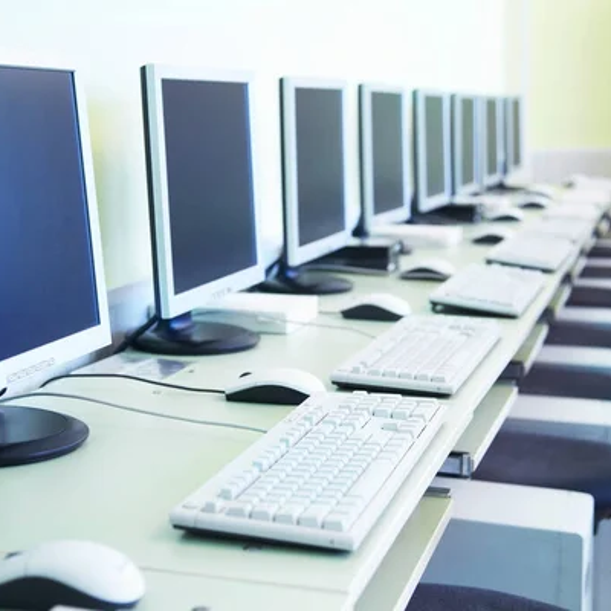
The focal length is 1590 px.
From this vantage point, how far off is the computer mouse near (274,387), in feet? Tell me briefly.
About 6.1 feet.
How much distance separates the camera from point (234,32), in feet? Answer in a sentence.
It's 8.8 feet away.
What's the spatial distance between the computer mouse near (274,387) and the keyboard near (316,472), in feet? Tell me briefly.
About 1.1 feet, straight-line.
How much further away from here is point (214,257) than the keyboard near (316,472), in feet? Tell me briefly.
By about 1.9 feet.
